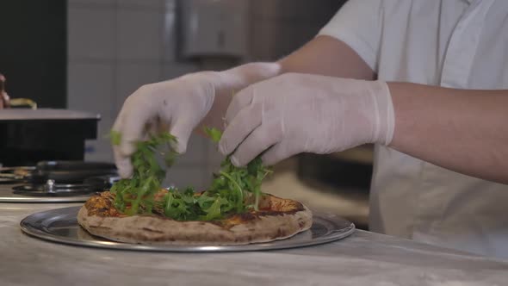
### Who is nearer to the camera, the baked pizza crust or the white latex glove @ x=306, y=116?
The baked pizza crust

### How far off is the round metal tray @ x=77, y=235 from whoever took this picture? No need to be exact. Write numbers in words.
One hundred nineteen centimetres

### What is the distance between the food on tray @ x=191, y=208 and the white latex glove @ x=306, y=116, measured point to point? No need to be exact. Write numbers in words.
Nineteen centimetres

